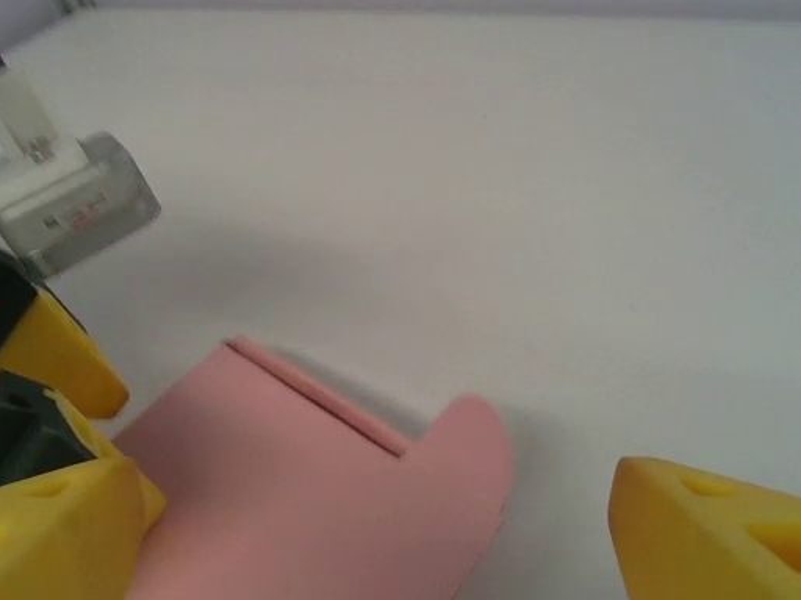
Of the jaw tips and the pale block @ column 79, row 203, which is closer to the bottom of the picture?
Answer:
the jaw tips
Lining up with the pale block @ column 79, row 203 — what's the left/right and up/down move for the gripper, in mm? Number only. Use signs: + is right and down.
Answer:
(-91, -5)
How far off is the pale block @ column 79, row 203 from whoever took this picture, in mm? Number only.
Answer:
183
